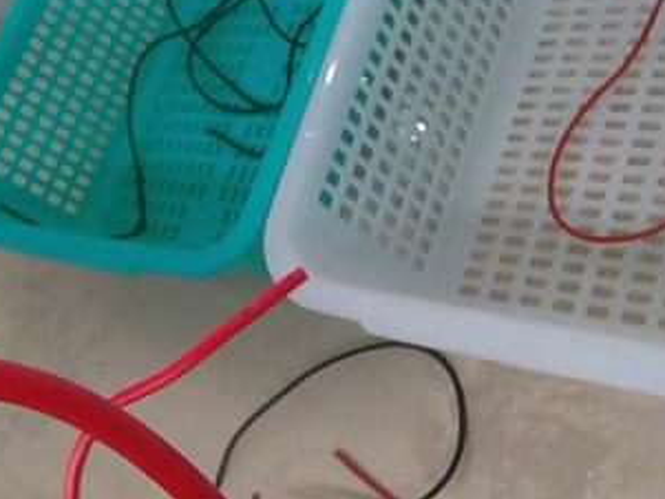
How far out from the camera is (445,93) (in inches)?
17.40

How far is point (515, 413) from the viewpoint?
1.313 feet

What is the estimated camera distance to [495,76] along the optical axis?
1.531 ft

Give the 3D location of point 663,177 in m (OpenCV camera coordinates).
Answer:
(0.151, -0.032, 0.407)

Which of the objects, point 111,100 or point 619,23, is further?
point 111,100

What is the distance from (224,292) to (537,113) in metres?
0.202

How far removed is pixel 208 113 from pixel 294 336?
0.182 metres

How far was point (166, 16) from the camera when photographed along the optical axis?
0.633m

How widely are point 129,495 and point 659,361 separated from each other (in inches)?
12.57

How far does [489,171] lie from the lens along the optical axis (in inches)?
17.84

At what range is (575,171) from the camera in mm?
430

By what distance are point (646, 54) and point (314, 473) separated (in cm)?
26.5

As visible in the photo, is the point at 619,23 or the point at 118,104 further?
the point at 118,104

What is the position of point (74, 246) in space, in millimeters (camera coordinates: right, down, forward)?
(-131, -2, 434)

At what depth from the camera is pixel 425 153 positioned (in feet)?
1.419

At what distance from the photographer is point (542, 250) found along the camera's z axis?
42.1 cm

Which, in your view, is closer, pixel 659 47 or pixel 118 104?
pixel 659 47
